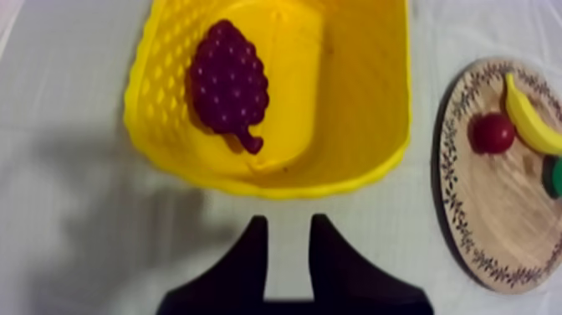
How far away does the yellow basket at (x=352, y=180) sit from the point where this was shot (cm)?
19.8 centimetres
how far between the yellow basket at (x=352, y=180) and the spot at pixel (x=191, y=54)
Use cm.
19.2 centimetres
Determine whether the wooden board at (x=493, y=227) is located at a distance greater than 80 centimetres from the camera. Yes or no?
no
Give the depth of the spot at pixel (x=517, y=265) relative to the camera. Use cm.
32.4 centimetres
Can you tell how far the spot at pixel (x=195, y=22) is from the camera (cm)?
28.0 centimetres
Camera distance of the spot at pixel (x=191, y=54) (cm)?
28.6 centimetres
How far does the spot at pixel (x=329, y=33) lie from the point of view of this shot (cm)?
33.3 centimetres
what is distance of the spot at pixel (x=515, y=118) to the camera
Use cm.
34.1 centimetres
